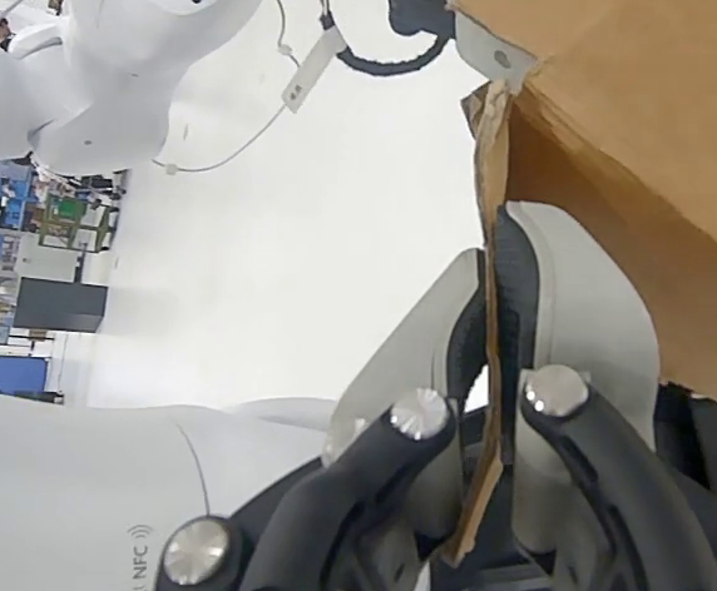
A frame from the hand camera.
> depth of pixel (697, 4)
About 0.118 metres.
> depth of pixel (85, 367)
About 5.803 metres.
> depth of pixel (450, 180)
About 1.764 metres.
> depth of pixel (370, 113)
About 2.249 metres.
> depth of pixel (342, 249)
About 2.289 metres.
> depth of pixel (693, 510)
About 0.073 metres.
